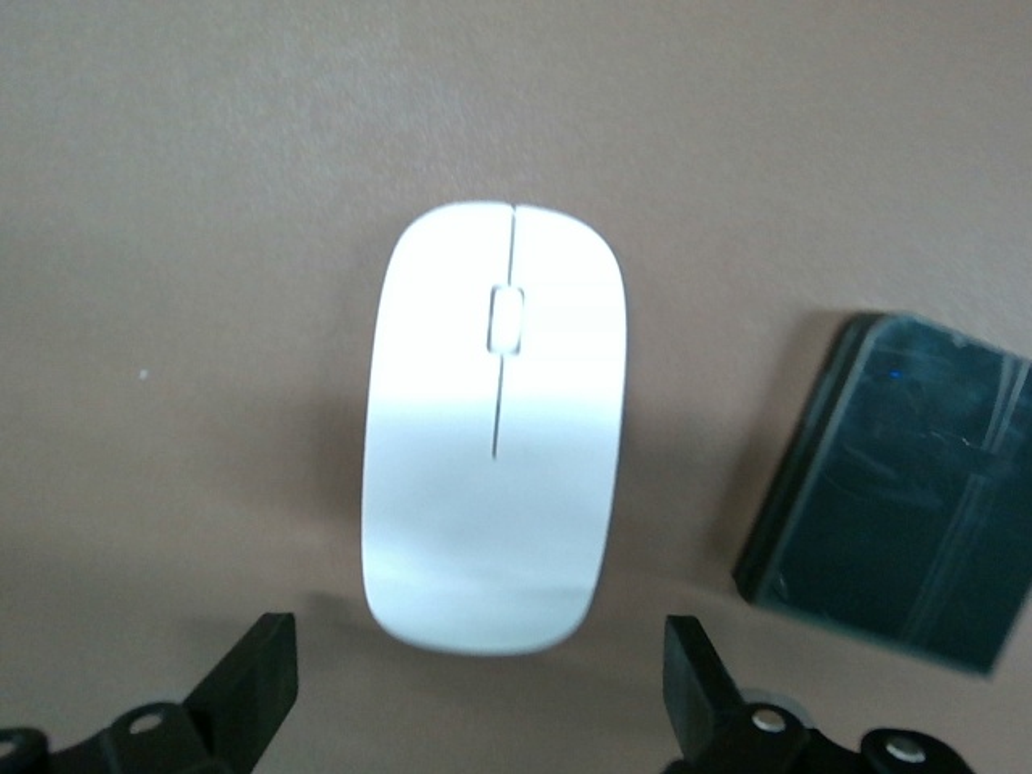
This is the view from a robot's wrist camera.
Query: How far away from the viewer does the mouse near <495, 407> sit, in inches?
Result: The camera is 5.4 in from the mouse near <495, 407>.
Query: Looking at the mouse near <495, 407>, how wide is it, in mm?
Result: It measures about 56 mm.
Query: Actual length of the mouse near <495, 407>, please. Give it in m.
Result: It's 0.104 m long.
